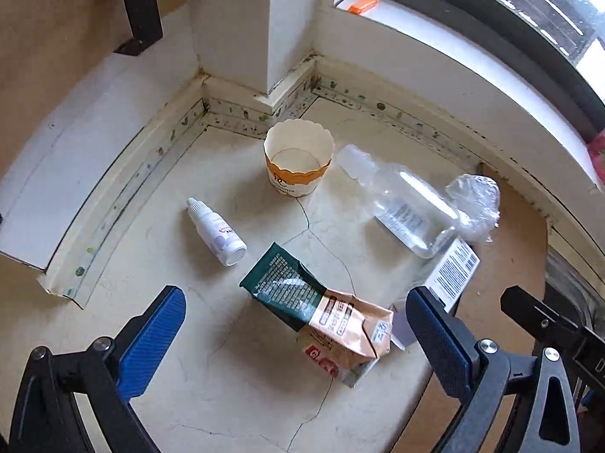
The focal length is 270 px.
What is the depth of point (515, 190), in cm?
23.8
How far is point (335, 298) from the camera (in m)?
0.173
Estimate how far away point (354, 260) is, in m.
0.212
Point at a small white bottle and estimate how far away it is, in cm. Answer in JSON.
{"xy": [216, 232], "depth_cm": 20.2}
